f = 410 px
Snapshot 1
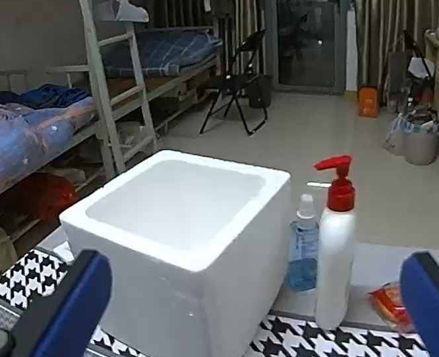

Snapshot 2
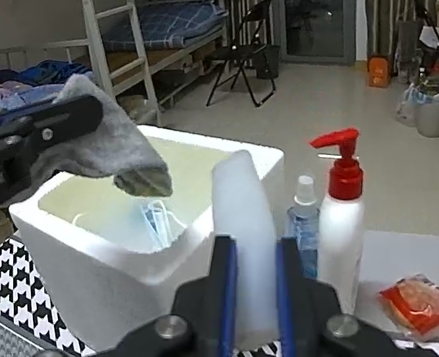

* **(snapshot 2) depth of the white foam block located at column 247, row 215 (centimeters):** 13
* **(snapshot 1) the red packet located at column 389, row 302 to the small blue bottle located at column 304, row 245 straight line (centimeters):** 12
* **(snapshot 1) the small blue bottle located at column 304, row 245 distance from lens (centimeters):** 46
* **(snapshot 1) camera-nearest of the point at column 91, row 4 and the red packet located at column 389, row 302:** red packet located at column 389, row 302
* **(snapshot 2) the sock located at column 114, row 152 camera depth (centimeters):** 20
